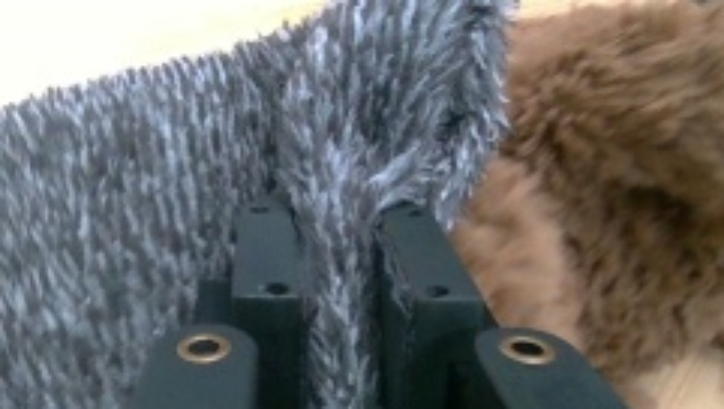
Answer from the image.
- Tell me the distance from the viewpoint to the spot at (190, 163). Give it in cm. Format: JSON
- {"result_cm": 14.4}
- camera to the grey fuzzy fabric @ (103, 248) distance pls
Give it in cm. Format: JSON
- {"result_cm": 13.4}
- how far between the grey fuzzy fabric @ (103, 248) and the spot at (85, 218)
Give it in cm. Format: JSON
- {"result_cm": 0.9}
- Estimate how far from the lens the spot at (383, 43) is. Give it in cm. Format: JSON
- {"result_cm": 12.6}
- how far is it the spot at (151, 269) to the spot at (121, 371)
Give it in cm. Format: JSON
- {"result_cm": 2.2}
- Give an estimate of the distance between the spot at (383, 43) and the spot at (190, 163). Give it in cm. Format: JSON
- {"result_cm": 5.0}
